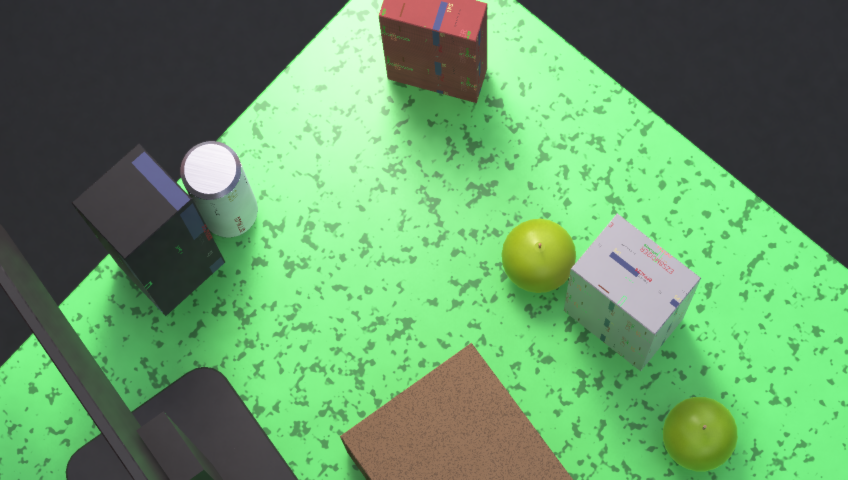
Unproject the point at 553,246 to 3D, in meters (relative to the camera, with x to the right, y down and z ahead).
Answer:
(0.115, 0.006, 1.726)

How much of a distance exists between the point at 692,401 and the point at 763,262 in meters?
0.16

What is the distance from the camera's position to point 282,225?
180.2 cm

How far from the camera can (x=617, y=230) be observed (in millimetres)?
1628

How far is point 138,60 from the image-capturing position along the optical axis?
2.83 m

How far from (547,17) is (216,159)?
48.58 inches

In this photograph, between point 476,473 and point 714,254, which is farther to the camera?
point 714,254

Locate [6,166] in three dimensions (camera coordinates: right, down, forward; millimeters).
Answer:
(-602, -106, 2799)

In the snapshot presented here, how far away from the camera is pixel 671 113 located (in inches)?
109.77

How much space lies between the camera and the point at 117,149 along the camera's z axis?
2800 mm

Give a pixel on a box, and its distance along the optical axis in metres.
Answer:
(150, 229), 1.586 metres

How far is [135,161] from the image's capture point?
160.1 cm

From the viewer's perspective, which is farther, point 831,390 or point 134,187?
point 831,390

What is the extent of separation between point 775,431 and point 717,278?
14.9 cm

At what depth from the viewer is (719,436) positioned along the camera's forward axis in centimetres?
168.0

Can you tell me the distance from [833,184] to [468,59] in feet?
3.84

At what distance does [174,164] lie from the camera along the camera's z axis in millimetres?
2792
